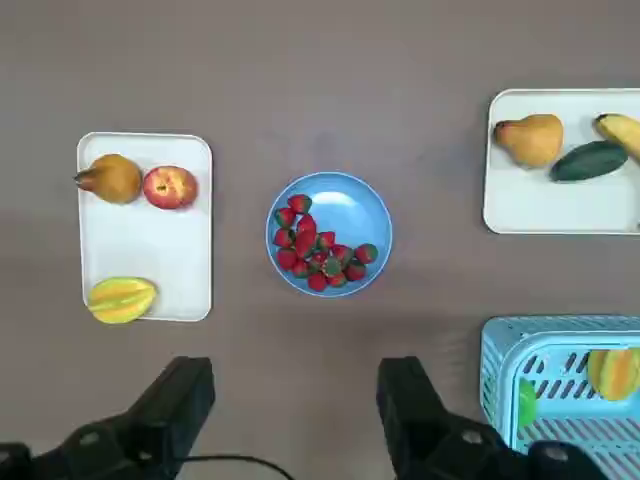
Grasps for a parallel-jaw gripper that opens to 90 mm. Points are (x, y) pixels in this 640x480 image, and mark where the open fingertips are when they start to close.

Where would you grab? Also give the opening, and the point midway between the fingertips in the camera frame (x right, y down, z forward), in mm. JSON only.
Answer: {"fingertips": [[519, 113], [530, 173]], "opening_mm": 90, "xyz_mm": [298, -148, 566]}

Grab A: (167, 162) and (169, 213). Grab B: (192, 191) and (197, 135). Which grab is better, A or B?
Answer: A

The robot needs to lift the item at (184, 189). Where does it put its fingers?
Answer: [[171, 159], [173, 214]]

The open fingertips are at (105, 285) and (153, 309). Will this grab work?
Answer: No

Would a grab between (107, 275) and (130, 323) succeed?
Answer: Yes

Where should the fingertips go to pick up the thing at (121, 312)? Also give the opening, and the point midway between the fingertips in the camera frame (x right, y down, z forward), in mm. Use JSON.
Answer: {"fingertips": [[125, 271], [126, 324]], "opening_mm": 90, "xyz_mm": [-323, 89, 631]}

